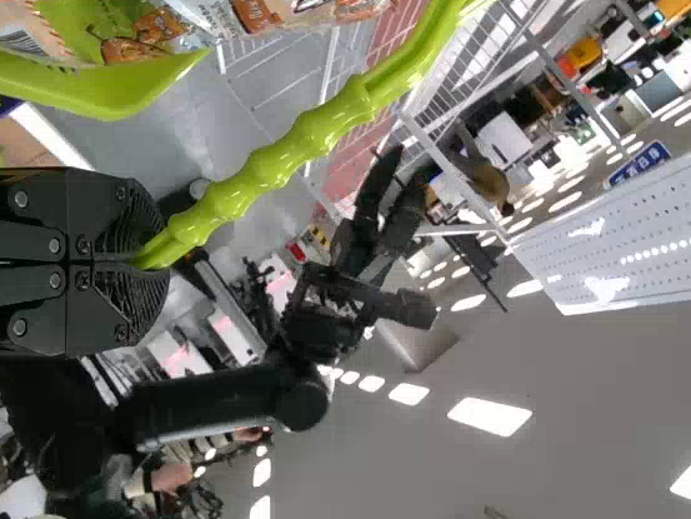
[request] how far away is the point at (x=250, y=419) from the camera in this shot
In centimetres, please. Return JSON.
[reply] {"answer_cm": 55.8}
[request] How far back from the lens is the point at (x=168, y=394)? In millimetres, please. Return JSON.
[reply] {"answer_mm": 560}
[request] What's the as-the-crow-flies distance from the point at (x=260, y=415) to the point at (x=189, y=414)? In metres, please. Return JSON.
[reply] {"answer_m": 0.080}
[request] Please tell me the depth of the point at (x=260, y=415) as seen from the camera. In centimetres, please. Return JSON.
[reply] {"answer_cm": 55.6}
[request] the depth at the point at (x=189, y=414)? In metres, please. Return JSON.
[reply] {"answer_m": 0.550}
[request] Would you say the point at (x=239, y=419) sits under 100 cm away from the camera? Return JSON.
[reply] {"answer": true}
